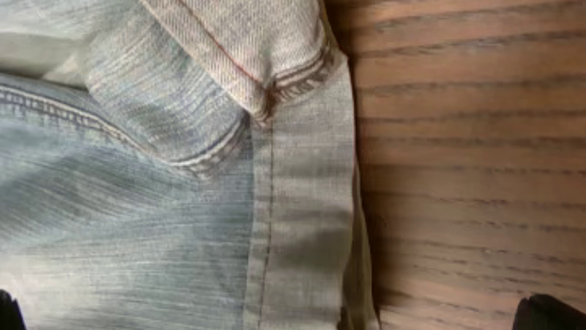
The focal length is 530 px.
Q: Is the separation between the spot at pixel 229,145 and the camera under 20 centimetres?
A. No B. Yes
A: B
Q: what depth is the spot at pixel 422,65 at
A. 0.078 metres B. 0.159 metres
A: B
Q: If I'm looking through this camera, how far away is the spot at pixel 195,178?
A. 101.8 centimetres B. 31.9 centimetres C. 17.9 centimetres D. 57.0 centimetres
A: C
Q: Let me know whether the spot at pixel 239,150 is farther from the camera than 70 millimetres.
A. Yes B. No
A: A
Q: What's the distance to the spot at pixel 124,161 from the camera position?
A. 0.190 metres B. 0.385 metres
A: A
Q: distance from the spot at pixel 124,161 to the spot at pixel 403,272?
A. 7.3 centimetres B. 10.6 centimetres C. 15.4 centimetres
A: B
